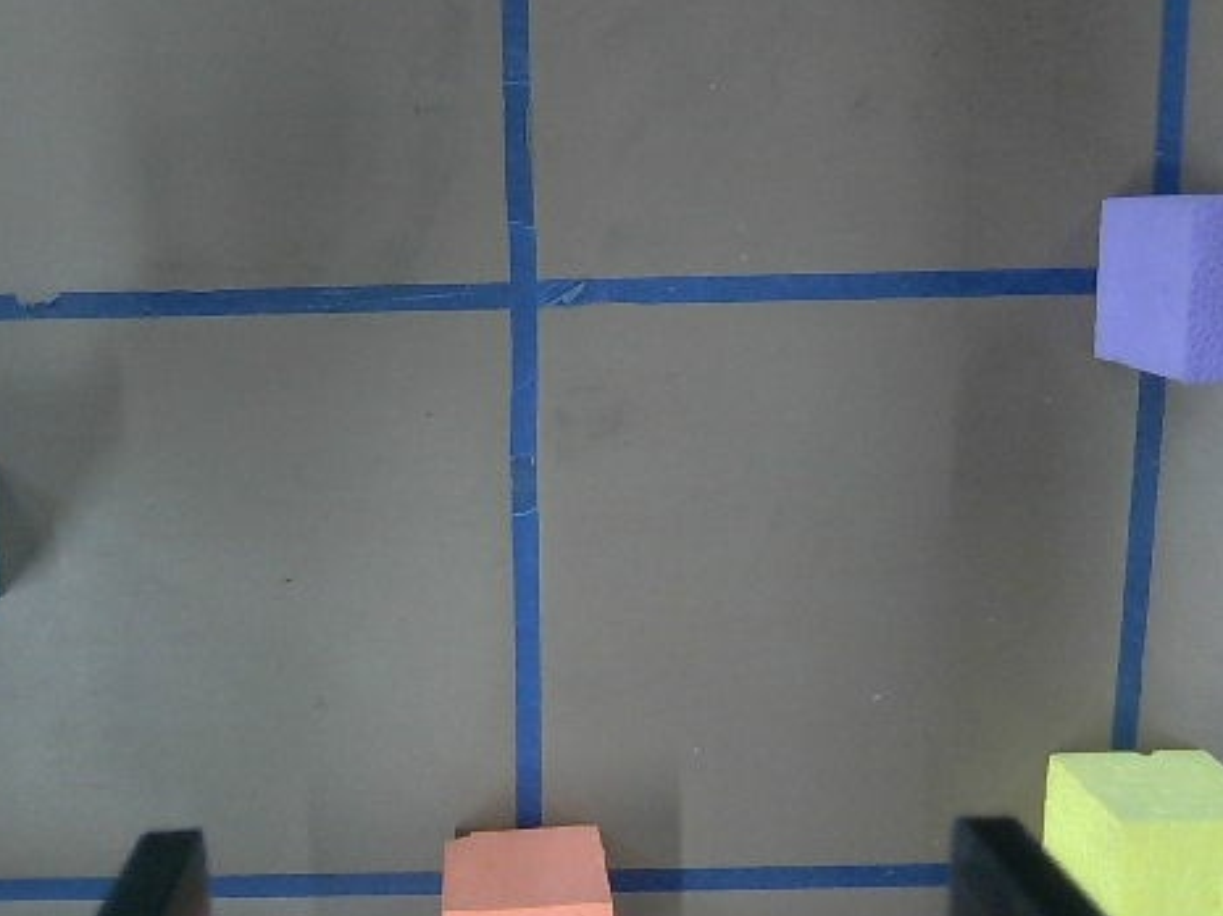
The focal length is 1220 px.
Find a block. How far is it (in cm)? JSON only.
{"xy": [1208, 277], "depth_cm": 39.1}
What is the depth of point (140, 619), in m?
0.481
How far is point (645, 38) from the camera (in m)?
0.442
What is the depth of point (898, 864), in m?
0.494
